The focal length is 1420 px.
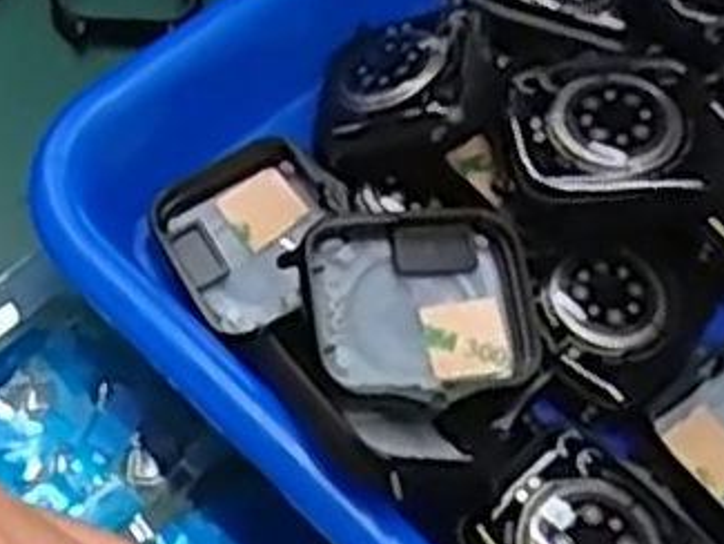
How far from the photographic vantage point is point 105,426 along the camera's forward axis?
0.939 ft

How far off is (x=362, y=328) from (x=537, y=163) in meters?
0.051

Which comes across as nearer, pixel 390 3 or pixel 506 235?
pixel 506 235

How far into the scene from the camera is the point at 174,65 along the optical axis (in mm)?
293

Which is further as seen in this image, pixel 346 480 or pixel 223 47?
pixel 223 47

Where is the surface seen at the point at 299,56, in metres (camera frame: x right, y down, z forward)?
(-0.014, -0.047, 0.311)

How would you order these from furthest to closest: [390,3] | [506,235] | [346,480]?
[390,3] → [506,235] → [346,480]

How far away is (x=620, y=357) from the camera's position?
0.953 ft

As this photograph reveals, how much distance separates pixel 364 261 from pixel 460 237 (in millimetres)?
19

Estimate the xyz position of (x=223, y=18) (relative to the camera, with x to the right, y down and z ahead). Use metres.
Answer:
(-0.029, -0.053, 0.298)

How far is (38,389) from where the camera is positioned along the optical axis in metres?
0.292

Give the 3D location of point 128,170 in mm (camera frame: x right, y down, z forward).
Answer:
(-48, -21, 289)

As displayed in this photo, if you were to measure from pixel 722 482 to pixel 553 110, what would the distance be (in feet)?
0.256

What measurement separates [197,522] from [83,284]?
2.07 inches

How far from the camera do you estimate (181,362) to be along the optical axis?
25.7cm

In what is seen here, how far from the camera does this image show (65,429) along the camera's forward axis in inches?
11.22

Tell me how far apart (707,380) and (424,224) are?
0.064 meters

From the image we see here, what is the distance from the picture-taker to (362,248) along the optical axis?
10.85 inches

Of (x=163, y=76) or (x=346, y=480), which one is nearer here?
(x=346, y=480)

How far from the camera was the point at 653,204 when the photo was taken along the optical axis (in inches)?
11.69

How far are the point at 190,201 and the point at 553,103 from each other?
0.076 m

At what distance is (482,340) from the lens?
0.275m

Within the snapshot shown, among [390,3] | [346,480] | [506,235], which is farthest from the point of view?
[390,3]
